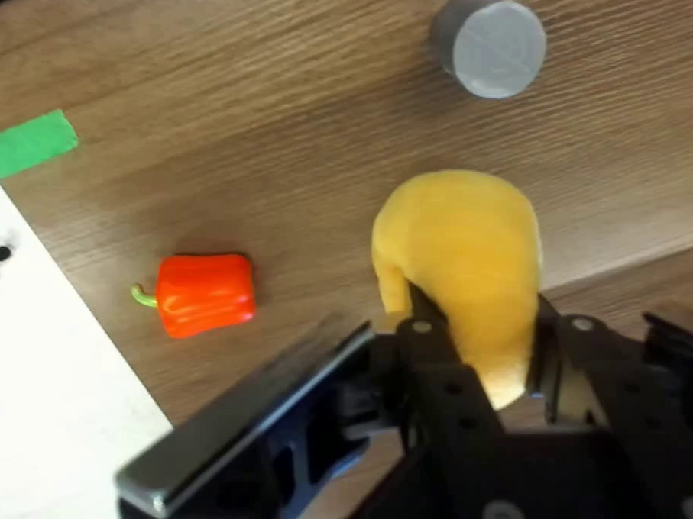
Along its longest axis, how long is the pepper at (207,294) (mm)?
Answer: About 77 mm.
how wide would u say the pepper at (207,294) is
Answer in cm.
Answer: About 5.2 cm.
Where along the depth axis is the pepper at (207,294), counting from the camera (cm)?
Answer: About 35.3 cm.
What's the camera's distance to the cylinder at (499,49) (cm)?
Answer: About 24.9 cm.
